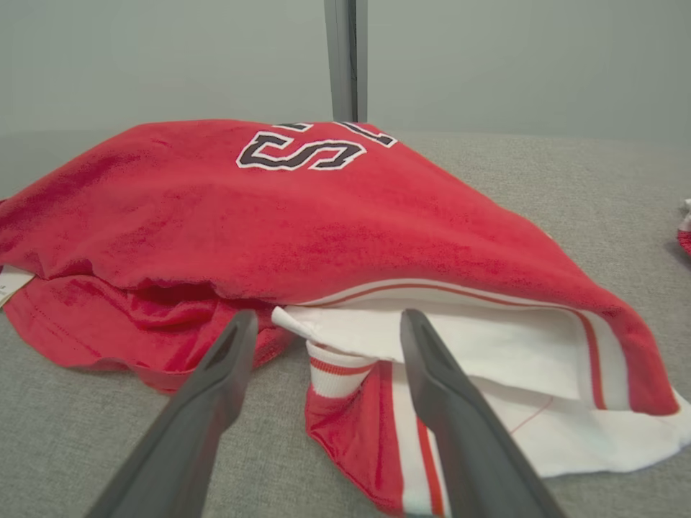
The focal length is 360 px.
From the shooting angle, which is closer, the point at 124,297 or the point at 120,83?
the point at 124,297

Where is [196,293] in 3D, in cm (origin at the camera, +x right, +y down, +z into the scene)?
(-7.5, 1.7, 17.2)

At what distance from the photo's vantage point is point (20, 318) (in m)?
0.189

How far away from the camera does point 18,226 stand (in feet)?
0.673

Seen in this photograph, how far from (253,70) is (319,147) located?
0.596 metres

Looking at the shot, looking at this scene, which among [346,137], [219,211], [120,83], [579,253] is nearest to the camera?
[219,211]

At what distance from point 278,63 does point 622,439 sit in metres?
0.711

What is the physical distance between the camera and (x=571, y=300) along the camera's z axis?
0.392 feet

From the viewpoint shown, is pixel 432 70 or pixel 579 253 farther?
pixel 432 70

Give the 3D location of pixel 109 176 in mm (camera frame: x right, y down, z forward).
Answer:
(-143, -50, 207)

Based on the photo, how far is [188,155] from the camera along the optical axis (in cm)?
20.0

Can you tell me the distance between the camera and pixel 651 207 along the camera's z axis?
0.252 meters

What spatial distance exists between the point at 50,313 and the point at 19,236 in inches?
2.28

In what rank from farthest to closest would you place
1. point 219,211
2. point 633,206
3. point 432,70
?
point 432,70
point 633,206
point 219,211

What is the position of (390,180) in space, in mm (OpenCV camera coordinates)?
(19, -35, 163)

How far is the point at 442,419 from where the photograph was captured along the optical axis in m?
0.076

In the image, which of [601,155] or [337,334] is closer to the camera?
[337,334]

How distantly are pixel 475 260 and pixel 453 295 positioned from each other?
0.65 inches

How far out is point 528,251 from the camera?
14.0cm

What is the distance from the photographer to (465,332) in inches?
5.51

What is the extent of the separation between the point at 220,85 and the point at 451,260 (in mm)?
726

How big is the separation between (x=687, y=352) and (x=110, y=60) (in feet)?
3.126

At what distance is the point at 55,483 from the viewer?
5.24 inches
